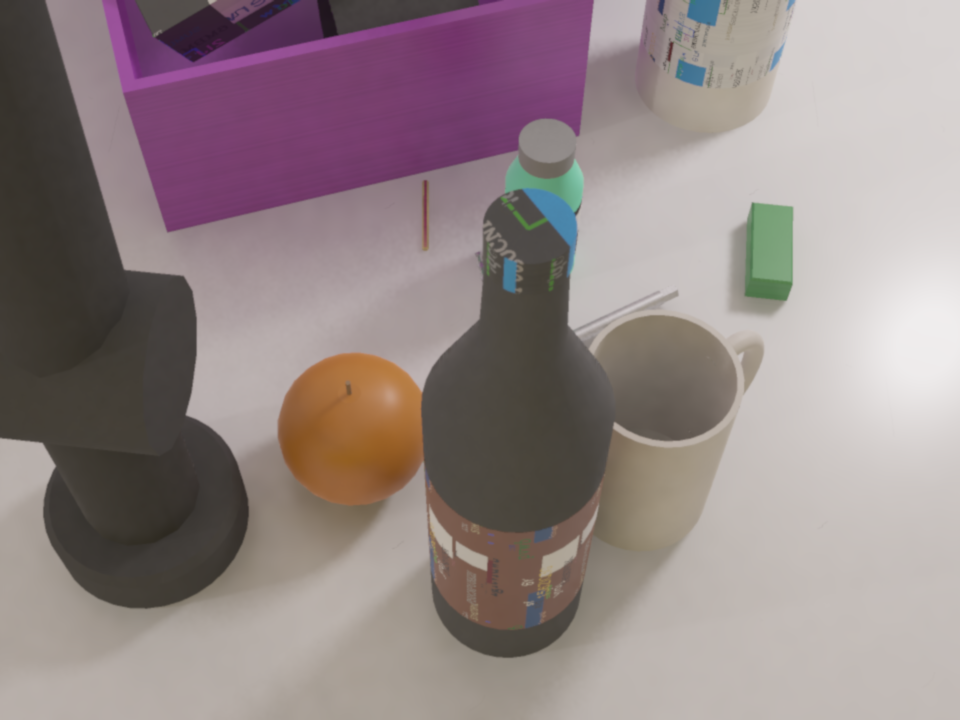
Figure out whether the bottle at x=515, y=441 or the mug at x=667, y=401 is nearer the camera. bottle
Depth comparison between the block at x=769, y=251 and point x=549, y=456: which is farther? block at x=769, y=251
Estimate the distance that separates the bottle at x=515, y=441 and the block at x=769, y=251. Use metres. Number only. 0.333
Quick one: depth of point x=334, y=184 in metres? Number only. 0.803
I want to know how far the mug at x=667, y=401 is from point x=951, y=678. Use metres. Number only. 0.194
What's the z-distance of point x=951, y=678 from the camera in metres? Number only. 0.655
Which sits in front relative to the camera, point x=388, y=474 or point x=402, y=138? point x=388, y=474
